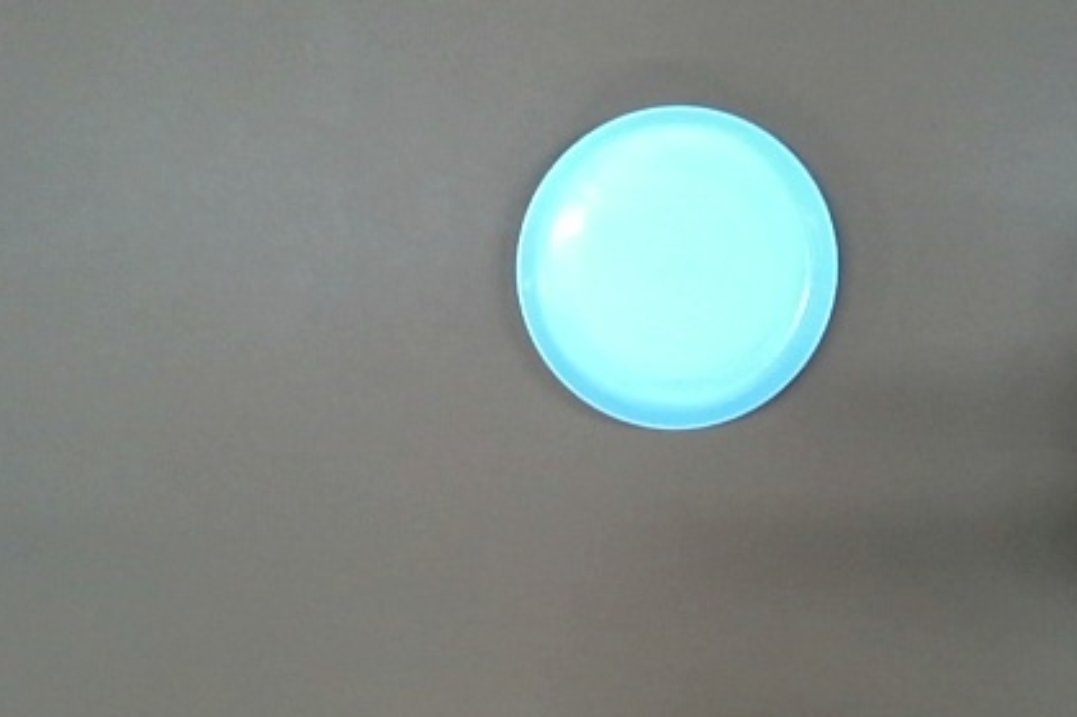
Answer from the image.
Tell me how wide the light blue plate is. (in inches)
7.3 in.

